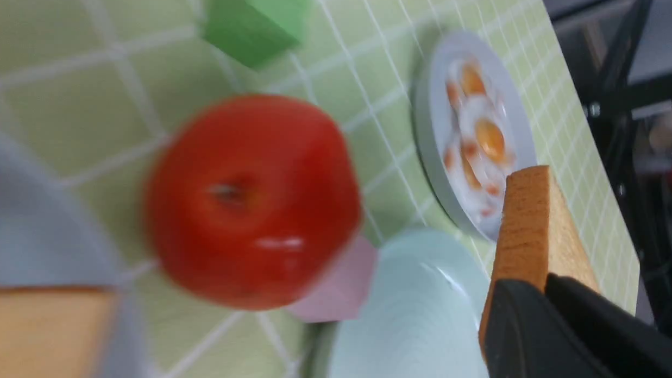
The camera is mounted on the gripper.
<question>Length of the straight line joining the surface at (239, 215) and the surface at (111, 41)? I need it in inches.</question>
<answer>3.9 inches</answer>
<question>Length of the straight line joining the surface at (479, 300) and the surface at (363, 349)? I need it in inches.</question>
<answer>4.9 inches</answer>
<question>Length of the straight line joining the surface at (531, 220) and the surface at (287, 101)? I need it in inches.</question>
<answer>3.7 inches</answer>
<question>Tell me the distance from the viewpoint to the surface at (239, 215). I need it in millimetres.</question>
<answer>147 millimetres</answer>
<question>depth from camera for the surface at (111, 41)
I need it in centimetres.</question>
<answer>19.4 centimetres</answer>
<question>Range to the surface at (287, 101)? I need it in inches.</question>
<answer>7.1 inches</answer>
